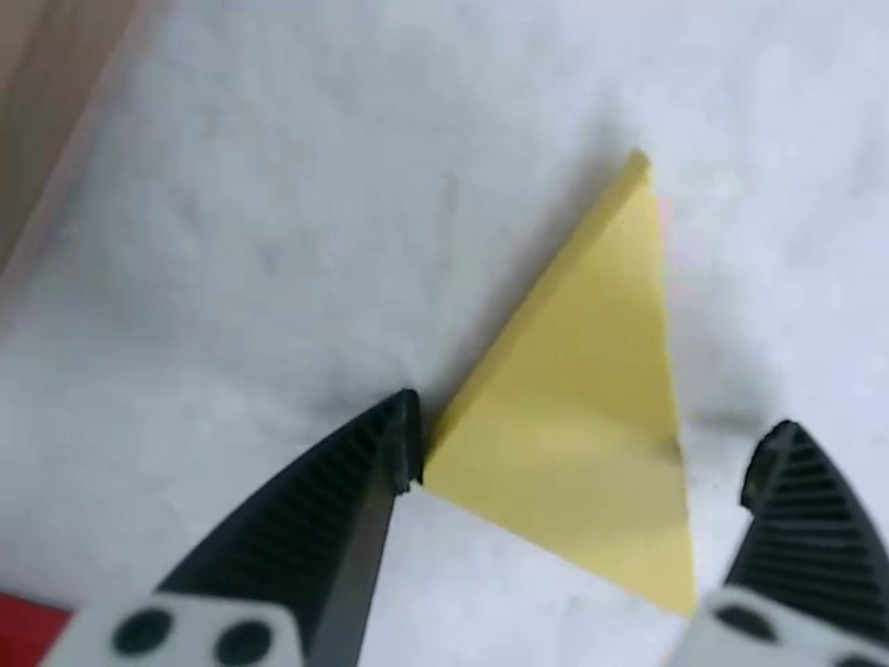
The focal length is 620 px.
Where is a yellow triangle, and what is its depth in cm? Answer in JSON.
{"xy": [599, 334], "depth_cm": 10.4}
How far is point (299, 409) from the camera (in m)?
0.12
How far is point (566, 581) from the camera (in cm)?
13.6
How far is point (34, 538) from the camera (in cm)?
13.8
